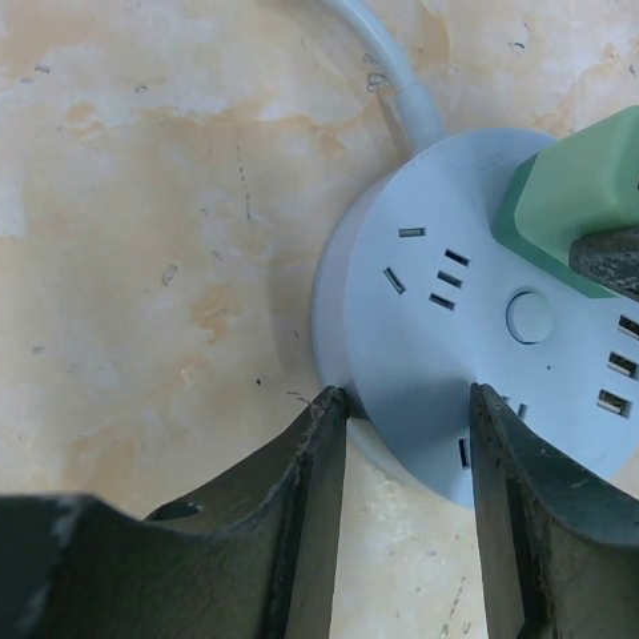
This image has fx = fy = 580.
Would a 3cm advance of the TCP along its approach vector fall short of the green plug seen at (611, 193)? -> No
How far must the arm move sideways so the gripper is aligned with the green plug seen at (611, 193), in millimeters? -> Right 42mm
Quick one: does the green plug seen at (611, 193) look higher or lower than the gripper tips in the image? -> Higher
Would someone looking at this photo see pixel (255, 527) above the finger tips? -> No
